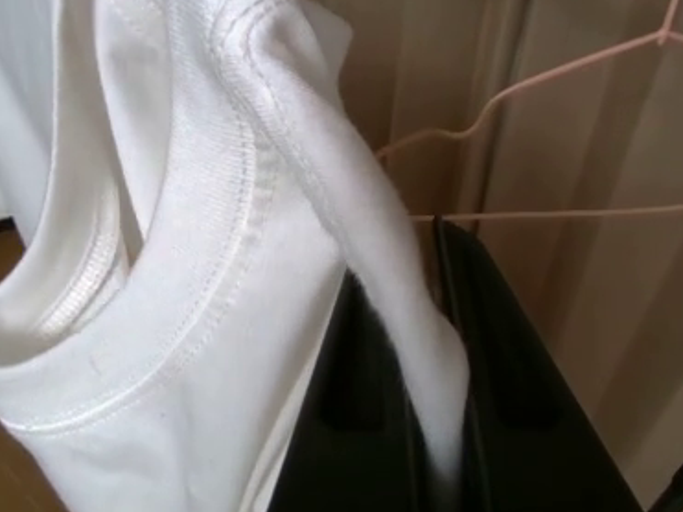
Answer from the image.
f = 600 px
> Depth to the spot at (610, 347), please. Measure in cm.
100.4 cm.
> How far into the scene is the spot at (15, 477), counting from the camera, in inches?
48.6 in.
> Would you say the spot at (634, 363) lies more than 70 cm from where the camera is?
Yes.
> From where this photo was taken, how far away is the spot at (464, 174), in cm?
103.2 cm.
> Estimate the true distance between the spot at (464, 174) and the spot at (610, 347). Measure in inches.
15.6 in.
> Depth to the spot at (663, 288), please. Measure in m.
0.871 m.
